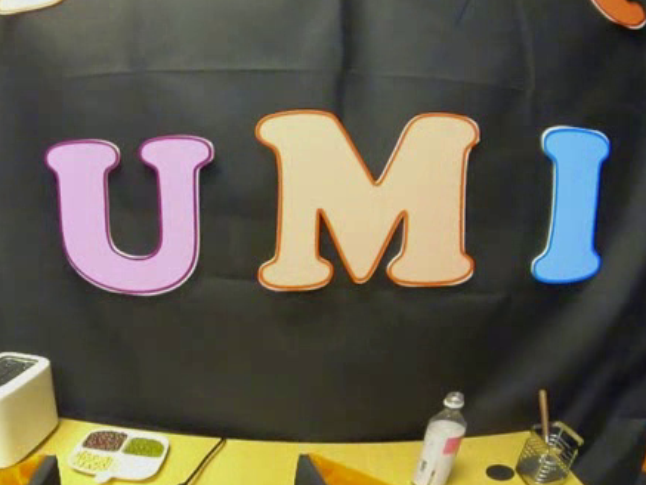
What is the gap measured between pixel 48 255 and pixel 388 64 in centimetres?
68.9

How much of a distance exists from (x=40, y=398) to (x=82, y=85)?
642mm

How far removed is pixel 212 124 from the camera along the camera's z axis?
703 mm

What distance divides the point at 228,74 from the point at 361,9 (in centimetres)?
25.4

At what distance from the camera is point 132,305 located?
0.746 meters

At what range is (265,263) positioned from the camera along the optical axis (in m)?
0.729

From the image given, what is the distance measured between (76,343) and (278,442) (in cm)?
42.7

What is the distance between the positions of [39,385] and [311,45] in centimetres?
79.6

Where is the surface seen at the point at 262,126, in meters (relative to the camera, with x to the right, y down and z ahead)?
(-0.085, -0.200, 0.696)

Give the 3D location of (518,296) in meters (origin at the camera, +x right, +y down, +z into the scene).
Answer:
(0.330, 0.095, 0.737)

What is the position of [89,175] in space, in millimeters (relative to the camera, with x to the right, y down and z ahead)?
(-387, -134, 717)

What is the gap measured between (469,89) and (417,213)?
23.9 centimetres

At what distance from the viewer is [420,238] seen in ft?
2.352

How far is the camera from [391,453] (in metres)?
0.756

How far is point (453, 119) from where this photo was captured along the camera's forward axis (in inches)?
27.38

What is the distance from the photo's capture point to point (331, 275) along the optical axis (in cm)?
73.5

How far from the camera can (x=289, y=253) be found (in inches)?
28.38

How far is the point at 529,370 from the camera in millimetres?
746
